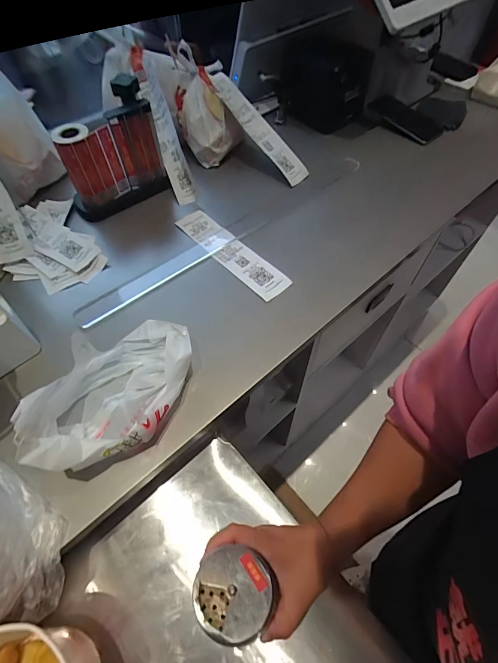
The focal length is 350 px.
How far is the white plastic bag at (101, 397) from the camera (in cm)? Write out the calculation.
Opposite edges: (20, 400), (176, 400)
Physical size ≈ 18.0 cm
Size in the image = 176 - 20 = 156 px
Depth = focal length × physical size / size in the image = 350 × 18.0 / 156 = 40.4 cm
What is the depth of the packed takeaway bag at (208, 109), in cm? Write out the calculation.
Opposite edges: (174, 52), (234, 148)
Physical size ≈ 22.0 cm
Size in the image = √((234 - 174)² + (148 - 52)²) = 113 px
Depth = focal length × physical size / size in the image = 350 × 22.0 / 113 = 68.1 cm
